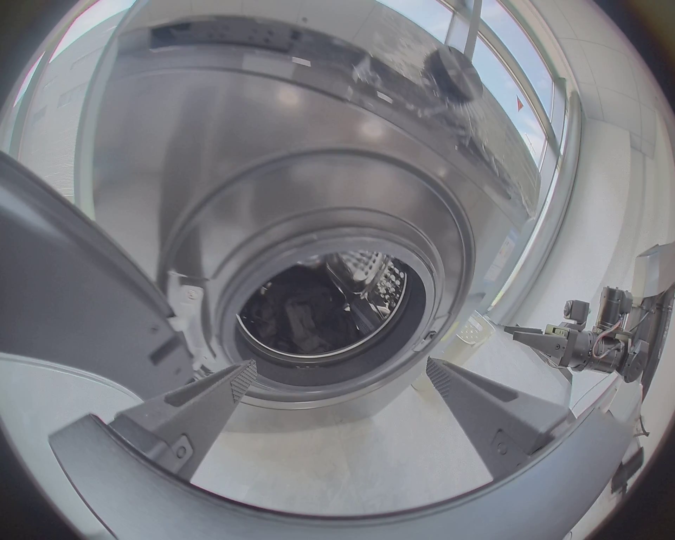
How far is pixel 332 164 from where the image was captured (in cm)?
12.5

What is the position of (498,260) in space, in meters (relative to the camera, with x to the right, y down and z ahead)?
(0.281, -0.017, 0.252)

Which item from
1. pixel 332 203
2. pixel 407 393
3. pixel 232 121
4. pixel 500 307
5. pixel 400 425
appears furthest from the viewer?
pixel 500 307

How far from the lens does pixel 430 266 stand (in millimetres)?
216

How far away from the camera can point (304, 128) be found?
0.344ft

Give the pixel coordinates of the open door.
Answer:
(70, 282)

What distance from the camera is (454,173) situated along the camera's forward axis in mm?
148

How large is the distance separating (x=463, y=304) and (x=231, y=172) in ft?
1.23

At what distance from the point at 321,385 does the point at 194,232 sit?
330 millimetres

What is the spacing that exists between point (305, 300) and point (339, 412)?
313mm

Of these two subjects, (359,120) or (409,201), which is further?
(409,201)

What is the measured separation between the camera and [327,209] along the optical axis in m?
0.15

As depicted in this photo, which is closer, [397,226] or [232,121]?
[232,121]

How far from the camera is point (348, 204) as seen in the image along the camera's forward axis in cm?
15.0

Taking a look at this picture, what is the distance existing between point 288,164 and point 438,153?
0.13 metres

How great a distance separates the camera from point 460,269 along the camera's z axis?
0.769ft

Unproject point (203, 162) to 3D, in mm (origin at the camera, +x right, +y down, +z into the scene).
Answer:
(-93, -75, 98)

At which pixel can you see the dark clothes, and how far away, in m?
(299,316), 0.406 m

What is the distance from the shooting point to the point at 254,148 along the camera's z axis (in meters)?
0.10
